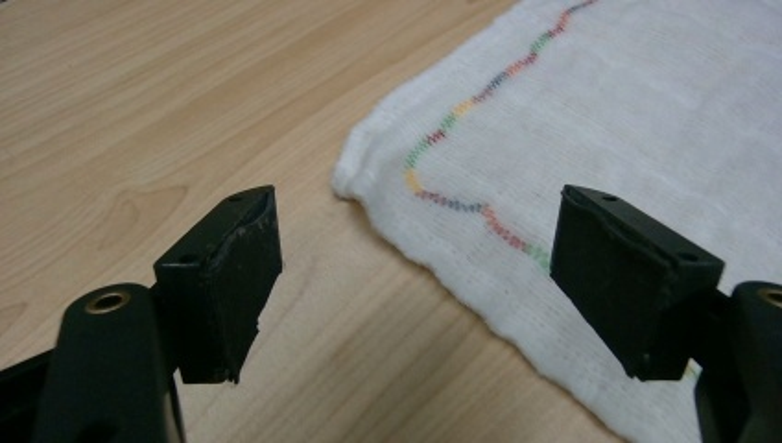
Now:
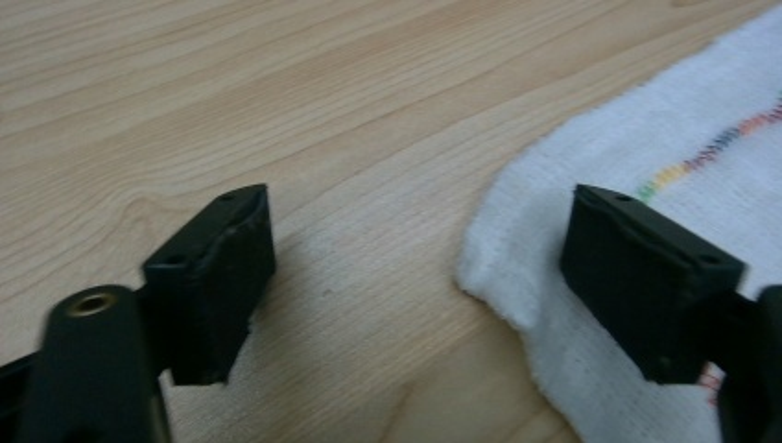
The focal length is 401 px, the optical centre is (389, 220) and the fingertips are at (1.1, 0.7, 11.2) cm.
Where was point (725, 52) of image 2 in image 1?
[499, 26]
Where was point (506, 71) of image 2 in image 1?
[358, 64]
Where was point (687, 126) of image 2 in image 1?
[473, 76]
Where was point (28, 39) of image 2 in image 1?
[18, 106]
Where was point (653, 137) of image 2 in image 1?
[453, 86]
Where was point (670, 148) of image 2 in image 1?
[464, 91]
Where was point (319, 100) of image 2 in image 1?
[235, 107]
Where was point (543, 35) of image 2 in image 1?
[381, 37]
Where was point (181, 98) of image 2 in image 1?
[139, 124]
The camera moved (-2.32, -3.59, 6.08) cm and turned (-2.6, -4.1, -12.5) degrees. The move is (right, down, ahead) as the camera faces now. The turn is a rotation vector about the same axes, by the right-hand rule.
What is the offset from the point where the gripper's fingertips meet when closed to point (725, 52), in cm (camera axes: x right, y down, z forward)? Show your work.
Match in image 1: (499, 26)
Lens distortion: small
With the camera's turn undone = (499, 26) rotated by (2.6, 4.1, 12.5) degrees = (577, 31)
Shift in x = 577 - 725 = -148 px
Pixels from centre = 577 - 389 = 188 px
Depth = (focal length × move right - pixels from centre × move ahead) / shift = (401 × (-2.32) - 188 × 6.08) / (-148) = (-930.32 - 1143.04) / (-148) = -2073.36 / (-148) = 14.0 cm
Right of the camera ≈ 11.9 cm
Down from the camera ≈ -5.9 cm
From the fingertips = (right, down, depth) - fingertips = (11.9, -5.9, 14.0) - (1.1, 0.7, 11.2) = (10.8, -6.6, 2.8) cm
Is that point where the fingertips would close? no
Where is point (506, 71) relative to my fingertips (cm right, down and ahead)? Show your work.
Match in image 1: (358, 64)
Lens distortion: small
With the camera's turn undone = (358, 64) rotated by (2.6, 4.1, 12.5) degrees = (423, 43)
Shift in x = 423 - 506 = -83 px
Pixels from centre = 423 - 389 = 34 px
Depth = (focal length × move right - pixels from centre × move ahead) / shift = (401 × (-2.32) - 34 × 6.08) / (-83) = (-930.32 - 206.72) / (-83) = -1137.04 / (-83) = 13.7 cm
Right of the camera = (x - centre x) × depth / focal length = (506 - 389) × 13.7 / 401 = 4.0 cm
Down from the camera = (y - centre y) × depth / focal length = (71 - 220) × 13.7 / 401 = -5.1 cm
From the fingertips = (right, down, depth) - fingertips = (4.0, -5.1, 13.7) - (1.1, 0.7, 11.2) = (2.9, -5.8, 2.5) cm
Is that point where the fingertips would close? no
